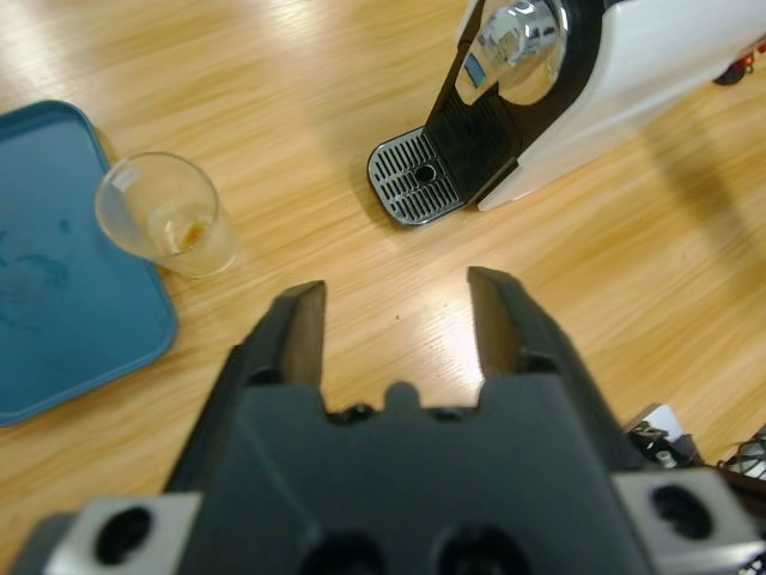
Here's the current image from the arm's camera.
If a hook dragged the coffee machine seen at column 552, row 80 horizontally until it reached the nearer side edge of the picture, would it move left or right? right
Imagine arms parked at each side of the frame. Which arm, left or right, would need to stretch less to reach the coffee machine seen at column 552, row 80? right
